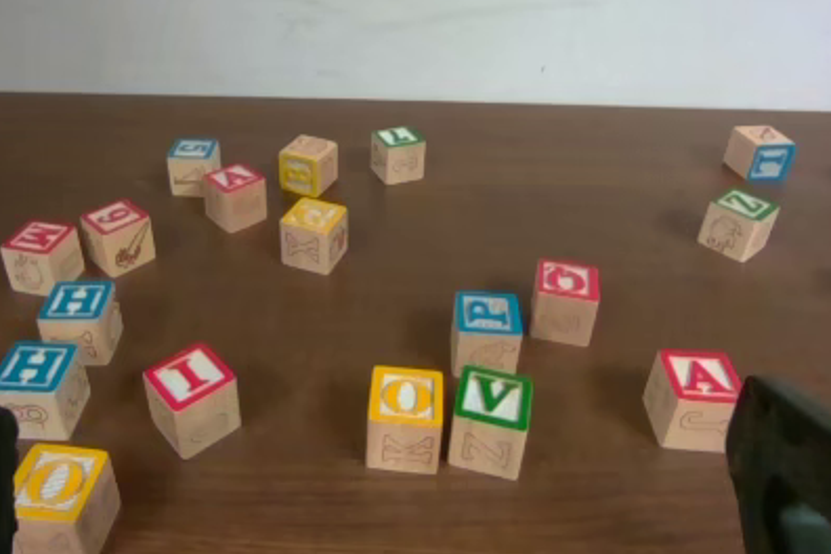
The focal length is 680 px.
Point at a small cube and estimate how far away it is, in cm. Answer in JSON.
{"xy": [693, 389], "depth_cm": 28.5}
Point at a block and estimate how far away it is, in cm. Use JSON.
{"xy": [189, 380], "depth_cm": 28.7}
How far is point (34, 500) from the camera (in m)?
0.237
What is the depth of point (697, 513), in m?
0.268
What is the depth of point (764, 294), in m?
0.387
